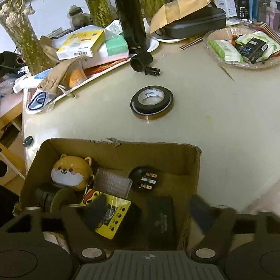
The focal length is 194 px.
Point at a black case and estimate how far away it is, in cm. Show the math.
Location: (161, 221)
Endpoints: (145, 224), (175, 222)
Span in the image = √((175 − 145)² + (224 − 222)²) = 30 px
True span ≈ 3.7 cm
Distance = focal length × true span ÷ span in the image = 194 × 3.7 ÷ 30 = 23.9 cm
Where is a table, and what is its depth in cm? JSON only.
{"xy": [242, 116], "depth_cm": 33.3}
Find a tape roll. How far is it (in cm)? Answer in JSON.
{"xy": [152, 102], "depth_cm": 37.1}
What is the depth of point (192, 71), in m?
0.430
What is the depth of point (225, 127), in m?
0.326
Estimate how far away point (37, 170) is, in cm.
26.1
